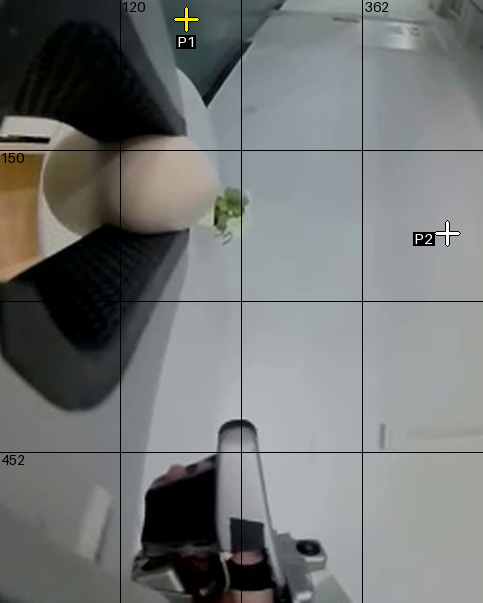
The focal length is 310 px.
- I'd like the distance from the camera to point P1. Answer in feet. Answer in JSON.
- {"result_ft": 4.7}
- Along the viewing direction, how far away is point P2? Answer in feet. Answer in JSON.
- {"result_ft": 3.9}
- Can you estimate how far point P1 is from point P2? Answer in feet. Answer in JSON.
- {"result_ft": 6.6}
